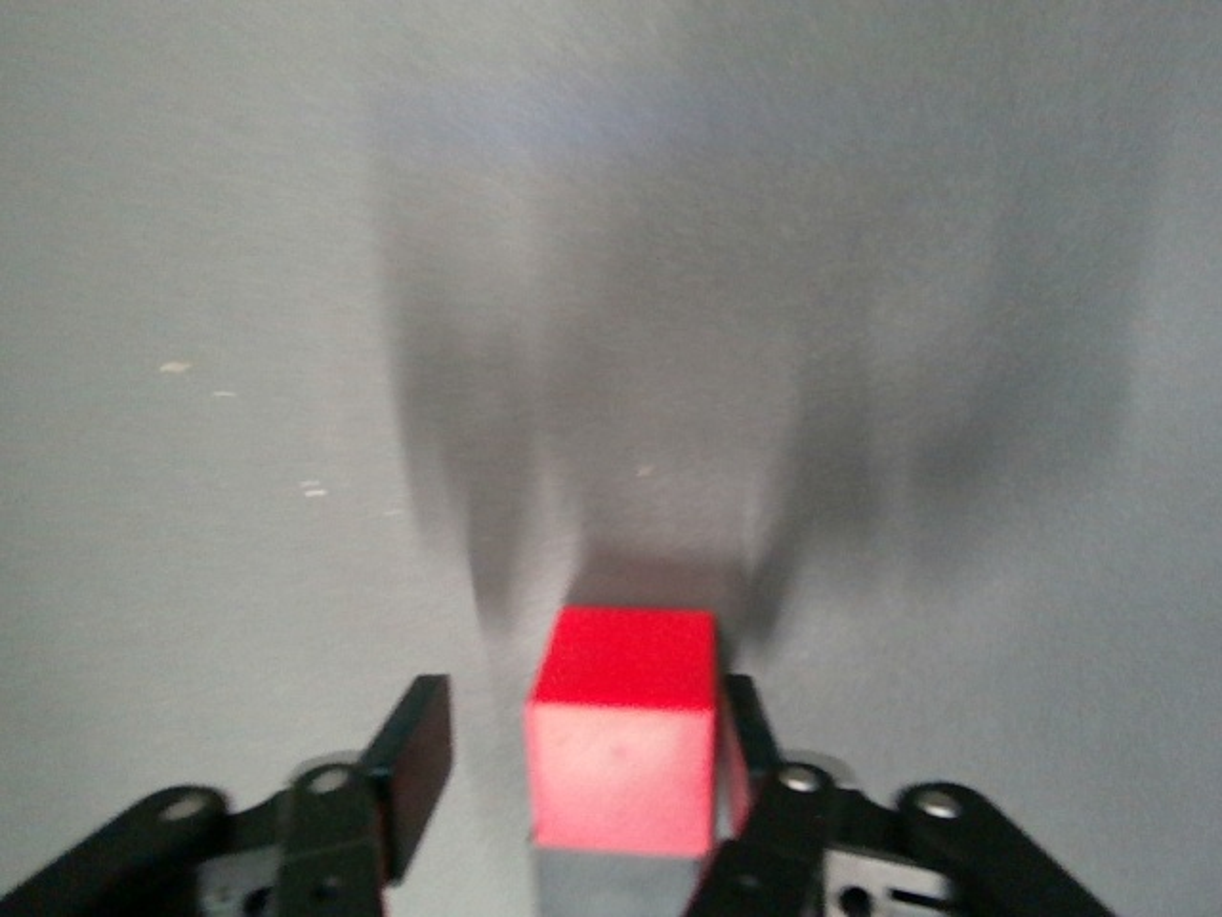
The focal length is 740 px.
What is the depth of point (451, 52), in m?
0.14
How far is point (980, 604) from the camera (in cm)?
15.6
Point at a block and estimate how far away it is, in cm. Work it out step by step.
Position in the image: (621, 705)
Endpoints: (618, 853), (623, 611)
Apparent size = √((623 - 618)² + (853 - 611)²) = 242 px
Actual size ≈ 4.7 cm
Depth = focal length × actual size / apparent size = 740 × 4.7 / 242 = 14.4 cm
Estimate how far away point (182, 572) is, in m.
0.17
